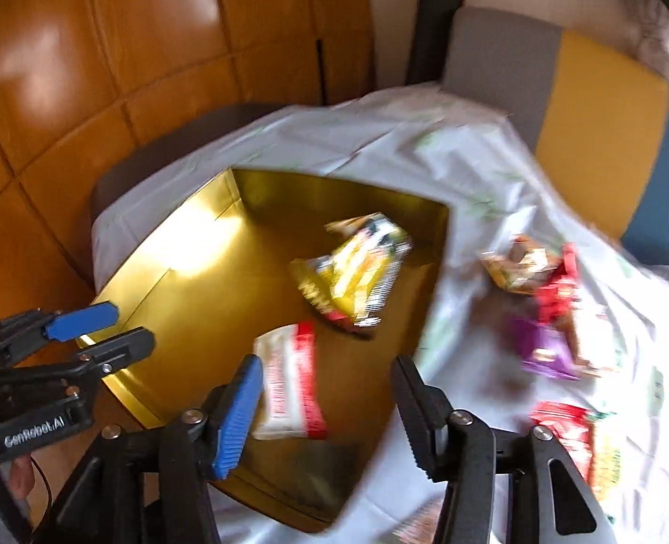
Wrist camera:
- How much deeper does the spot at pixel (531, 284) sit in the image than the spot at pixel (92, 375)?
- 12.3 cm.
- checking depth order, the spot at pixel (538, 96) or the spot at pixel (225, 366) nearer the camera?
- The spot at pixel (225, 366).
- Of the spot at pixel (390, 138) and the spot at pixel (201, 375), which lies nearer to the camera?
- The spot at pixel (201, 375).
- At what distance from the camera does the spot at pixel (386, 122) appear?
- 48.5 cm.
